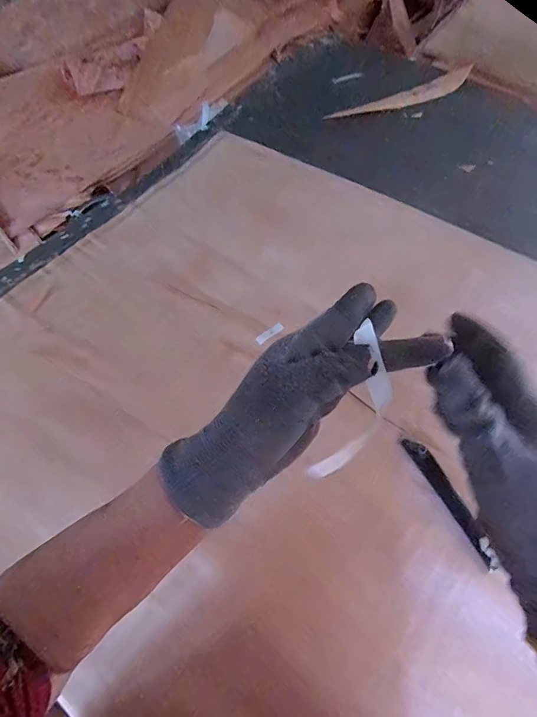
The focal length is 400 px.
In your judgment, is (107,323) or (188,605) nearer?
(188,605)

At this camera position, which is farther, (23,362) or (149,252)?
(149,252)

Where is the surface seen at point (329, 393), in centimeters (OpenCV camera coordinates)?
(3.4, 1.9, 22.3)

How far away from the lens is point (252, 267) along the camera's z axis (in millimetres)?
706

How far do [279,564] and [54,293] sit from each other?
539 mm

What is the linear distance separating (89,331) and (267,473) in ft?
1.61

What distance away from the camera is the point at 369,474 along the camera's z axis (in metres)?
0.48

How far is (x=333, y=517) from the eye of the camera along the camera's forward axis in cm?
47.9

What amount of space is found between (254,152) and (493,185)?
63.4 cm

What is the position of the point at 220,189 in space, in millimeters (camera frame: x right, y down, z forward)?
(-92, -325, 776)

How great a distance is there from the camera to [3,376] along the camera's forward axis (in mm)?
592

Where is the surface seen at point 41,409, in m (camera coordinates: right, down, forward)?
(-0.330, 0.074, 0.584)

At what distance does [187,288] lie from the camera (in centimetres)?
65.8

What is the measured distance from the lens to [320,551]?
471 millimetres

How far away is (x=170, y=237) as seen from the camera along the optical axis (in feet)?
2.36

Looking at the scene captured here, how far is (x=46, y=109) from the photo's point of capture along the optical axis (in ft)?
5.59

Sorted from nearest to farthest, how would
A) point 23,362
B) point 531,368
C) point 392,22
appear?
1. point 531,368
2. point 23,362
3. point 392,22

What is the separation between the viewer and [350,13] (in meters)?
2.09

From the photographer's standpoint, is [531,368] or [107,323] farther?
[107,323]

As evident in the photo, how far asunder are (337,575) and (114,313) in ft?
1.61

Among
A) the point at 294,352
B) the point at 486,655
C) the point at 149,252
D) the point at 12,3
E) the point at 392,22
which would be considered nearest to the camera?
the point at 294,352

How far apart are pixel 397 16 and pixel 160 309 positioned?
2.47m

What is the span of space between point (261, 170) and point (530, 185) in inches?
27.16
